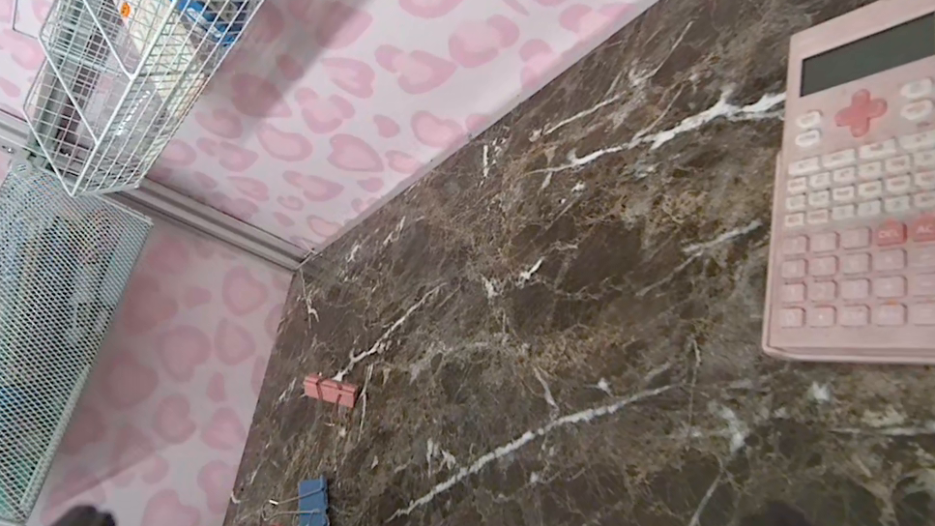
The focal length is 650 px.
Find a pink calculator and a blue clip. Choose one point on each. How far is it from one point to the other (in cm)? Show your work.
Pink calculator: pixel (879, 185), depth ≈ 27.5 cm
Blue clip: pixel (311, 491), depth ≈ 61.6 cm
Gap across the image ≈ 40.5 cm
Depth gap = 61.6 - 27.5 = 34.1 cm
Total distance = √(gap across the image² + depth gap²) = √(40.5² + 34.1²) = 52.9 cm
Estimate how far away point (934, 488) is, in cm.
23.3
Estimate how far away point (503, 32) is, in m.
0.598
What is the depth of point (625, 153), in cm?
45.0
